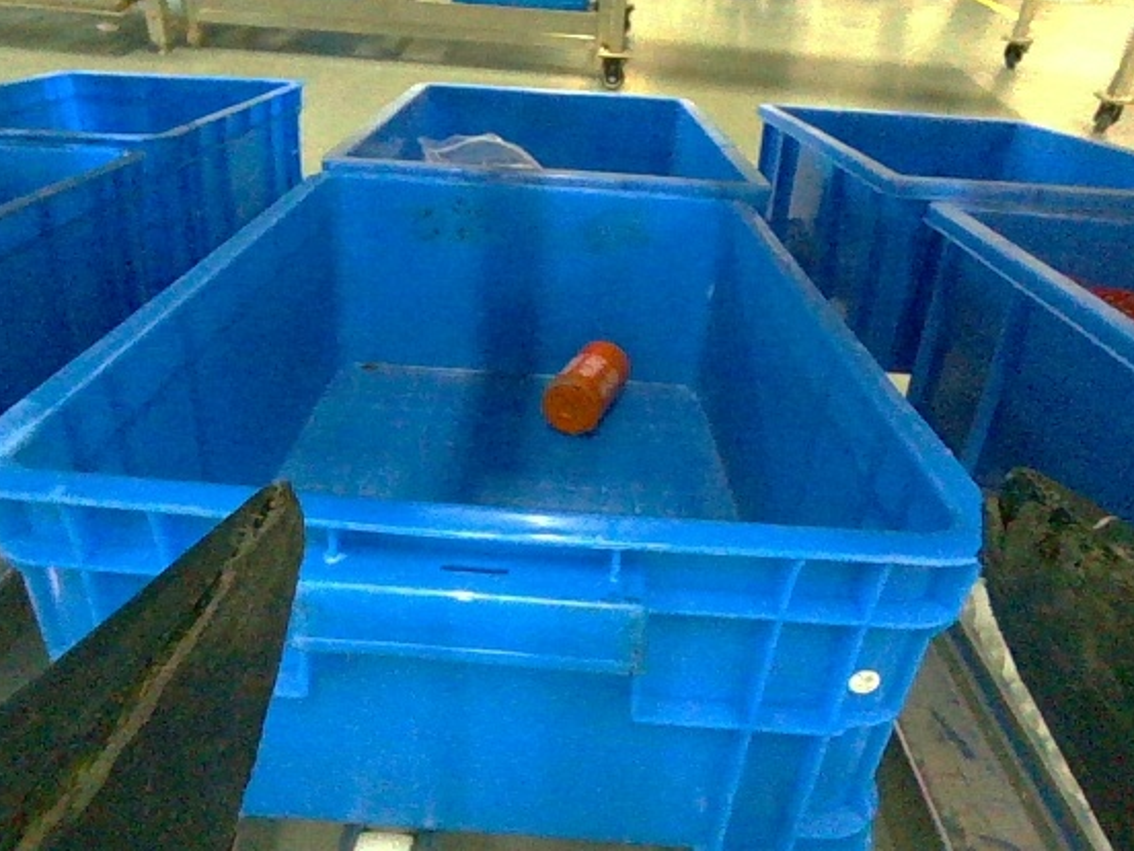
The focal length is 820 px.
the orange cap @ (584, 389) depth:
59 cm
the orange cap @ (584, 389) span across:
4 cm
